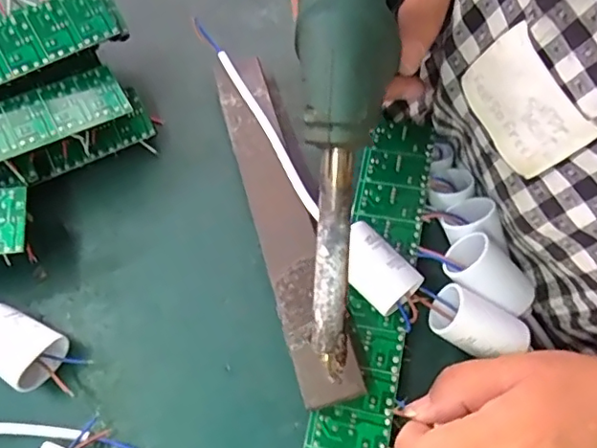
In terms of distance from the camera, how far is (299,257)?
11.46 inches

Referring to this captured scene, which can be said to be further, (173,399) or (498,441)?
(173,399)

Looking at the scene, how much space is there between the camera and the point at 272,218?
30.0cm

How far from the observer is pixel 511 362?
248 mm

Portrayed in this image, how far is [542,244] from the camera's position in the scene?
25.3 centimetres

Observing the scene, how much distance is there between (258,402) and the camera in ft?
0.95

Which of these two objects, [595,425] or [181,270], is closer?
[595,425]

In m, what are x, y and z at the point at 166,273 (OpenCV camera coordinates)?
(-0.073, 0.027, 0.310)

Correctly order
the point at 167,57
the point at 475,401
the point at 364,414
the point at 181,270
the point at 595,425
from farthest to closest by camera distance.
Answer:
the point at 167,57 > the point at 181,270 > the point at 364,414 > the point at 475,401 > the point at 595,425

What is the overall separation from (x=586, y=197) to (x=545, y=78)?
0.05 m

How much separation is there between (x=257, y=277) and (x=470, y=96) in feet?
0.48

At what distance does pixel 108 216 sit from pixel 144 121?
0.06 meters

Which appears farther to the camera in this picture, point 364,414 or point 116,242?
point 116,242

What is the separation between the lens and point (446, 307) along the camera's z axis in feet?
0.93

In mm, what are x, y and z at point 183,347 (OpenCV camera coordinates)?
(-62, 66, 300)

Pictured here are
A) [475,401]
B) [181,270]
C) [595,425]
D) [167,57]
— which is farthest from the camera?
[167,57]

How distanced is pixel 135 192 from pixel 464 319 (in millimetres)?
200

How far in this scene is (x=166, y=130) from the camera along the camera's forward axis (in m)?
0.35

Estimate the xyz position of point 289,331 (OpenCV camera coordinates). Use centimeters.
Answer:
(-0.4, 5.3, 27.6)

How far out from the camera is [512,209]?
10.09 inches

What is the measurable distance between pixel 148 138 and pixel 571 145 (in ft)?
0.76

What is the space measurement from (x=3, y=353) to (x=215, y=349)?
0.338ft

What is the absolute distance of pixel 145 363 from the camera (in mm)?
298
